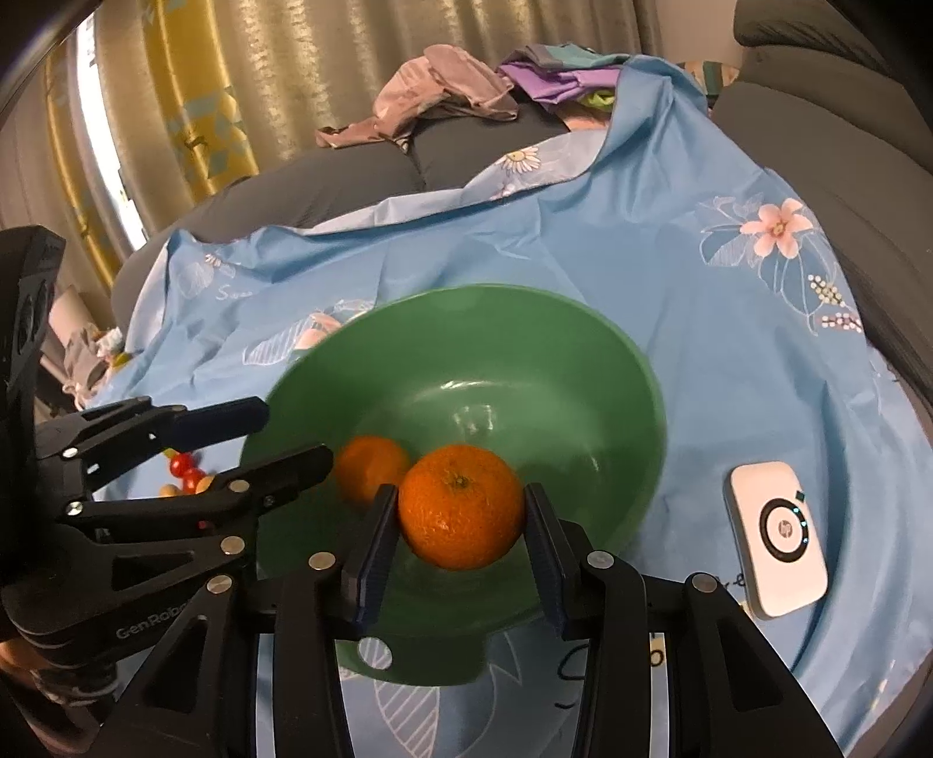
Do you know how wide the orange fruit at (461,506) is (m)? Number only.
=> 0.037
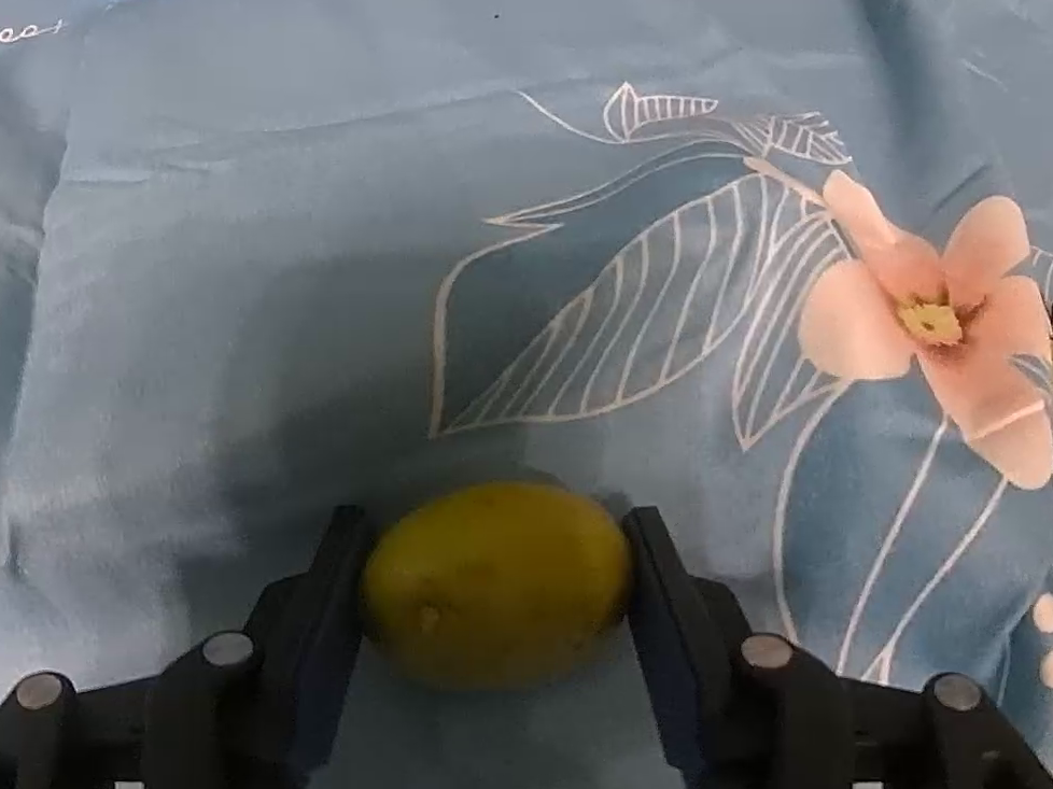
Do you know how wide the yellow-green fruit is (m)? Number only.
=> 0.042
